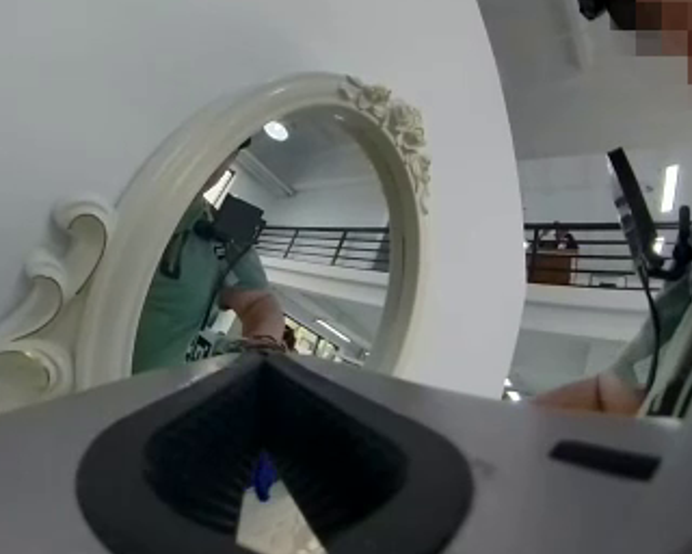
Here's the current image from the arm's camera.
What's farther from the viewpoint: the point at x=85, y=7 or the point at x=200, y=50? Answer: point at x=200, y=50
In terms of distance from the camera, does the point at x=535, y=139 exceed the point at x=424, y=327? Return a boolean. Answer: true
In this image, is the point at x=117, y=78 over 120 mm away from the camera? Return a boolean. Answer: true
